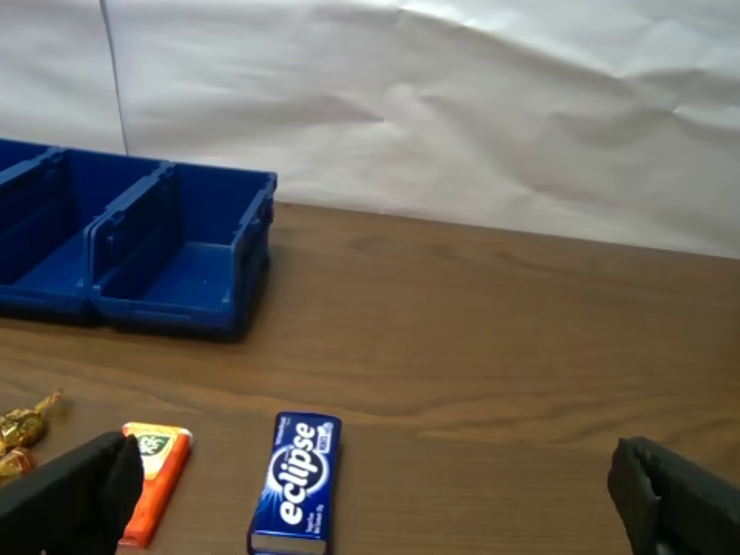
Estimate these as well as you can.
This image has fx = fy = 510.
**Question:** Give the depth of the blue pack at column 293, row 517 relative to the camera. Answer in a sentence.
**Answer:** The depth of the blue pack at column 293, row 517 is 0.243 meters.

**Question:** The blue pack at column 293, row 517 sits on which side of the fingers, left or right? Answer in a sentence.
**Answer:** To grasp the blue pack at column 293, row 517, the jaws have to slide left.

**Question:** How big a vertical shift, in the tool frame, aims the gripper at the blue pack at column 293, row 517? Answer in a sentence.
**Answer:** In the end effector frame, the vertical misalignment between the approach axis and the blue pack at column 293, row 517 is 0.141 meters down.

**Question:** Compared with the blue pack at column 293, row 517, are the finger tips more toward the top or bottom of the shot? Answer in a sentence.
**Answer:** The finger tips are nearer the top of the shot than the blue pack at column 293, row 517.

